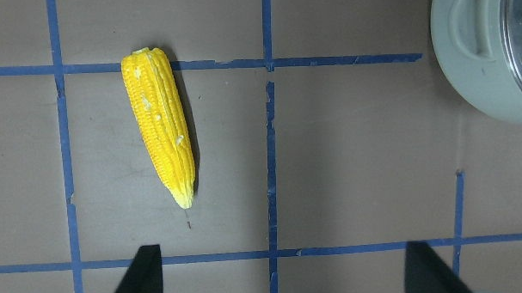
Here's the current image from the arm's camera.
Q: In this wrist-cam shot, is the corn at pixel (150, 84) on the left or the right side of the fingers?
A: left
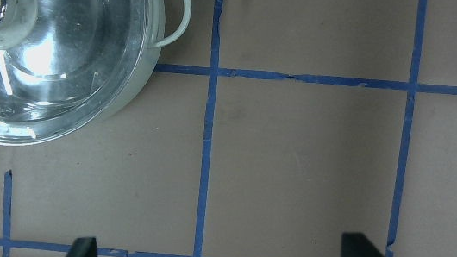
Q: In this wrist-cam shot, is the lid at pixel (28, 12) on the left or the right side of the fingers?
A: left
